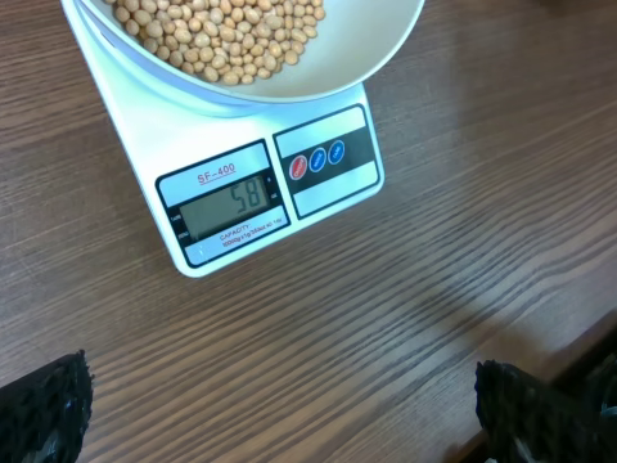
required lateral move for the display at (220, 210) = Left.
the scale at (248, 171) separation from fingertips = 16.4 centimeters.
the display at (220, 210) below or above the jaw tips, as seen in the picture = Above.
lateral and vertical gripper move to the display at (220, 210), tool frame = Left by 4.2 centimeters, down by 2.1 centimeters.
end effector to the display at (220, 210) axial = 14.9 centimeters.
